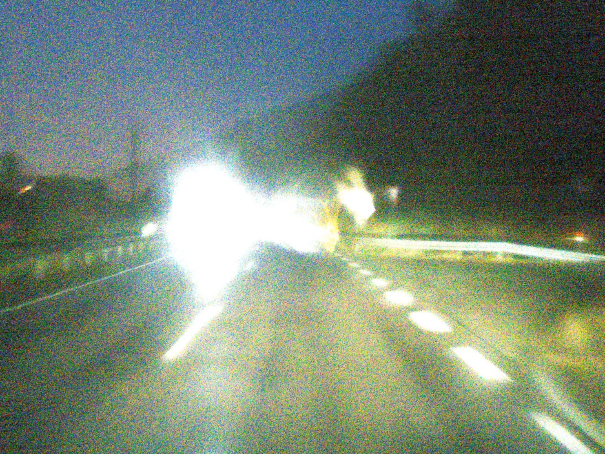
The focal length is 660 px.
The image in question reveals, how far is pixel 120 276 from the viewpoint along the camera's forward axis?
18135mm

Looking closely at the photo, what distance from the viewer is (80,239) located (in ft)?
71.7

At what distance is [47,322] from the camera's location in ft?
32.9

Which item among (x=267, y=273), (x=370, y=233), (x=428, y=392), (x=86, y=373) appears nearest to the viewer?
(x=428, y=392)

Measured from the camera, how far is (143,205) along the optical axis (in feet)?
107

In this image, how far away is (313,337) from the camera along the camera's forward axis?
865cm

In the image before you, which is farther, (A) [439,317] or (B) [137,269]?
(B) [137,269]

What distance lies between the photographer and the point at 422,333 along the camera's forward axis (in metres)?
8.88

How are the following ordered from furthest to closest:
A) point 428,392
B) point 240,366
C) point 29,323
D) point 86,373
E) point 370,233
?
point 370,233
point 29,323
point 240,366
point 86,373
point 428,392

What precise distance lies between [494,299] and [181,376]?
25.2 ft

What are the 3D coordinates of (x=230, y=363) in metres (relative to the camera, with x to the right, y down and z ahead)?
(-0.77, 1.39, 7.10)

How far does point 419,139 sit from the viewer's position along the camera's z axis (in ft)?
116

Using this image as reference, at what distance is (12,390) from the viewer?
607cm

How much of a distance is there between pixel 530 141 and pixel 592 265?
12.3m

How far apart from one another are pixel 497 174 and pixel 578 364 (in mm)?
28302

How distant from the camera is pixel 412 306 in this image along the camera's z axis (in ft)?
38.3

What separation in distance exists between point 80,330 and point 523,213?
26.2m

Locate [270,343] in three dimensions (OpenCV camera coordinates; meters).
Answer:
(-0.39, 1.36, 8.09)

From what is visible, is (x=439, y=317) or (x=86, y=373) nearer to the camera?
(x=86, y=373)

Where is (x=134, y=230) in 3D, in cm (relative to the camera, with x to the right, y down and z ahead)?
(-753, 17, 3001)

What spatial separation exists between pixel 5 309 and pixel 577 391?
8924 millimetres

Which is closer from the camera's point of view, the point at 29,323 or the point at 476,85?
the point at 29,323

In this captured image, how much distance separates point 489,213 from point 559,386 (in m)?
27.8
